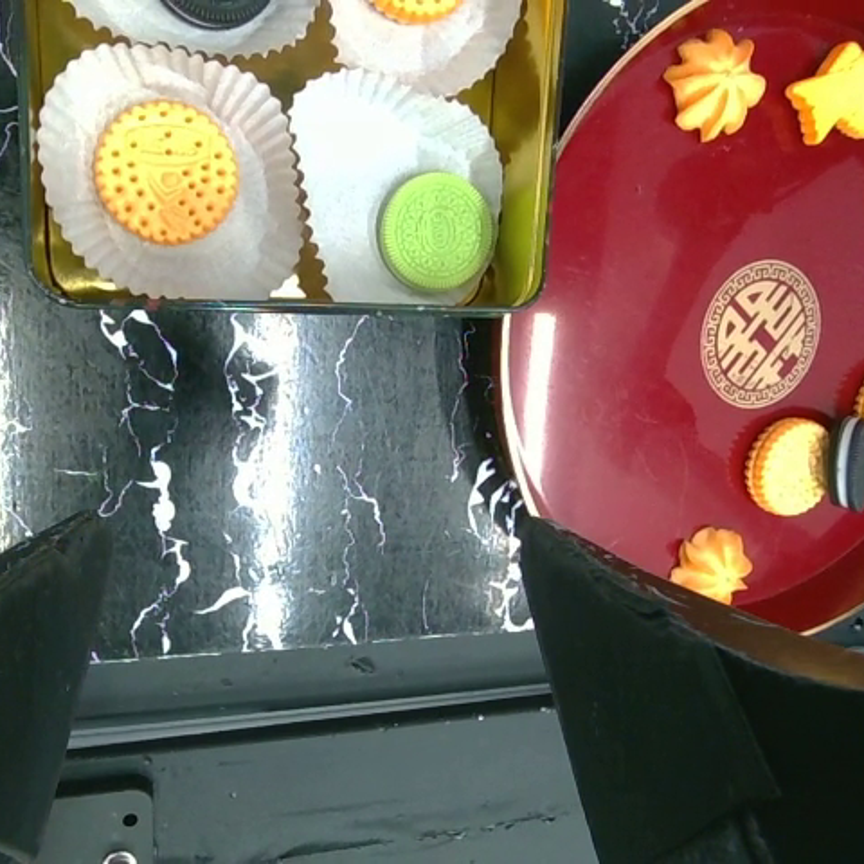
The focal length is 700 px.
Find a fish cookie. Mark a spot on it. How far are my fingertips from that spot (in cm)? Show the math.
Where the fingertips would meet: pixel (319, 529), depth ≈ 14.9 cm
Fish cookie: pixel (852, 98), depth ≈ 30.5 cm
Forward = object depth - fingertip depth = 30.5 - 14.9 = 15.6 cm
Right of the fingertips ≈ 23.2 cm
Down from the fingertips ≈ -16.9 cm
Straight-line distance = √(forward² + right² + down²) = √(15.6² + 23.2² + (-16.9)²) = 32.7 cm
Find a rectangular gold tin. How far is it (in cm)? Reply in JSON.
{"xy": [515, 98], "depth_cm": 26.1}
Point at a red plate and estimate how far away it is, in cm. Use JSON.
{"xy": [755, 234], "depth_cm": 32.3}
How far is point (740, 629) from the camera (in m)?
0.087
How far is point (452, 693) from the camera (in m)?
0.351
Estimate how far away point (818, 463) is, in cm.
34.2
